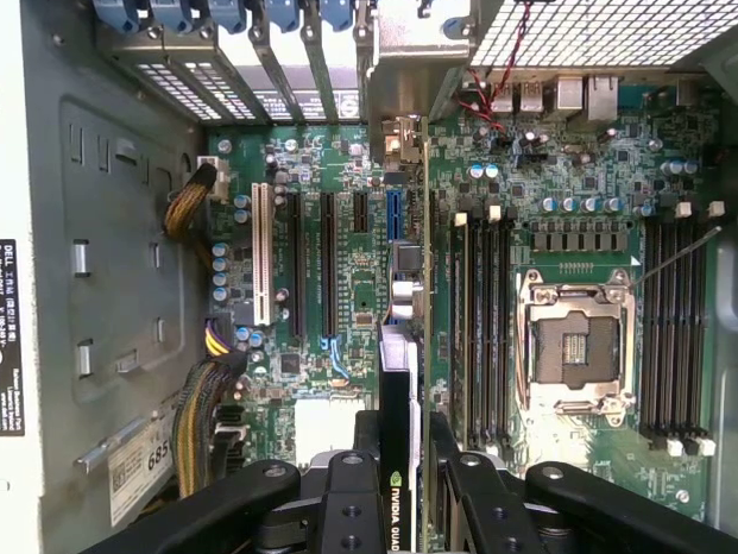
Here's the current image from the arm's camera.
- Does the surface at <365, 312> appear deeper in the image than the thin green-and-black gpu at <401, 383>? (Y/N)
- Y
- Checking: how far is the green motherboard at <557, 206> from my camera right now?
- Roughly 29.2 cm
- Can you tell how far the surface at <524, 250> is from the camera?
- Roughly 29.6 cm
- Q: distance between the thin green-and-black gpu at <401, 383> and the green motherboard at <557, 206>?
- Roughly 19.7 cm
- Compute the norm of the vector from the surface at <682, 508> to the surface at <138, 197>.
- Roughly 37.8 cm
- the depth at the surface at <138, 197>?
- Roughly 21.9 cm
